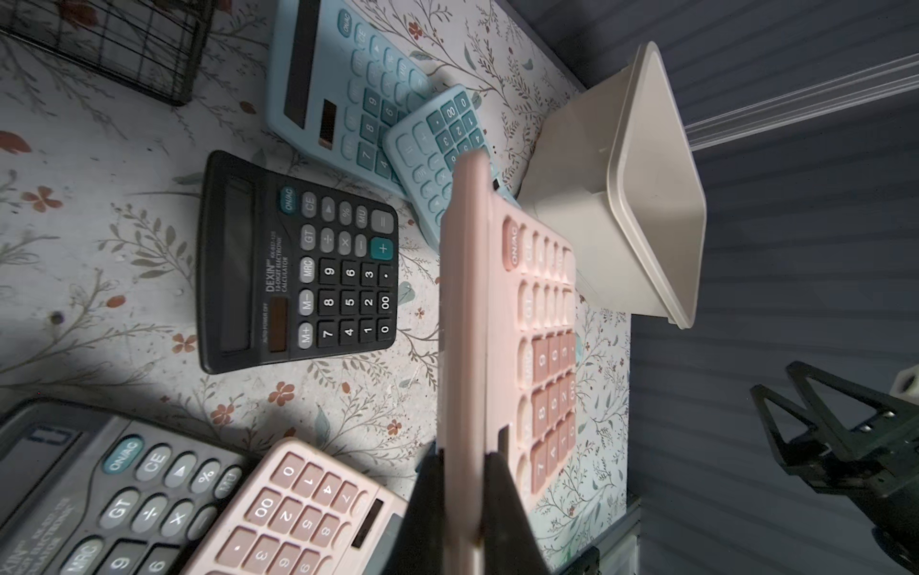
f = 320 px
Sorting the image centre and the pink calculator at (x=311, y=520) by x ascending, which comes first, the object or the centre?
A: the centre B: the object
B: the object
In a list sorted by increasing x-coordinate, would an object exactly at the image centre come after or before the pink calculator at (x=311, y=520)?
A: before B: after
B: after
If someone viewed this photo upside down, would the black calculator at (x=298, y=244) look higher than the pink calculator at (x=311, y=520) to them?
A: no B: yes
A: no
